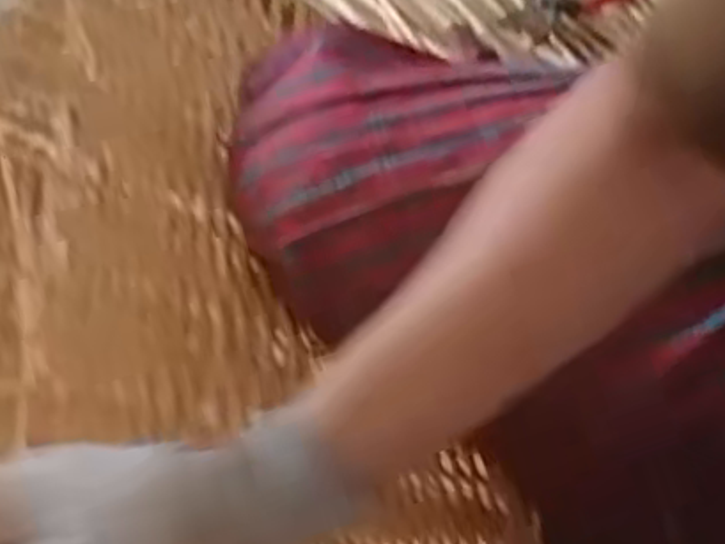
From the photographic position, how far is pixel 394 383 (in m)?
0.402

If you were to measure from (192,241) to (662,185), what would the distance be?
282mm

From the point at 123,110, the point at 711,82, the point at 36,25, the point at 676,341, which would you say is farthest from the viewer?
the point at 36,25

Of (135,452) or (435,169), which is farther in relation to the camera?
(435,169)

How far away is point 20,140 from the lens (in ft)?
2.756

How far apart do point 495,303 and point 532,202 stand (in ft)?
0.137

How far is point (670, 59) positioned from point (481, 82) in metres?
0.172

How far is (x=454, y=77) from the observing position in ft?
1.814

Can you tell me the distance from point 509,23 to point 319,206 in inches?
21.35

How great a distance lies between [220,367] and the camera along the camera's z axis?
56.8cm

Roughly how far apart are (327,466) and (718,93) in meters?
0.205

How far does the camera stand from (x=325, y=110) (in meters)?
0.561

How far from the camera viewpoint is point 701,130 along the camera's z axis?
0.392 metres

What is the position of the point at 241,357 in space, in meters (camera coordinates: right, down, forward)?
(-0.063, 0.046, 0.580)

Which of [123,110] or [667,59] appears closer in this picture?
[667,59]

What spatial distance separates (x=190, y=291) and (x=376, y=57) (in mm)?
159

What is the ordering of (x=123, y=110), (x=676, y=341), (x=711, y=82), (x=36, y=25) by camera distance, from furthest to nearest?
(x=36, y=25) → (x=123, y=110) → (x=676, y=341) → (x=711, y=82)

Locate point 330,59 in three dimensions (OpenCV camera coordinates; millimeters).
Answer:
(-16, -114, 571)

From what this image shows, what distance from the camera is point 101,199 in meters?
0.556

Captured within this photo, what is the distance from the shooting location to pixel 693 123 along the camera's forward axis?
0.392 meters

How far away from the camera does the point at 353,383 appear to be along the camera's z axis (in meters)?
0.402

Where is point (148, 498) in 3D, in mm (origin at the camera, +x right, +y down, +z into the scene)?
(-76, 82, 392)
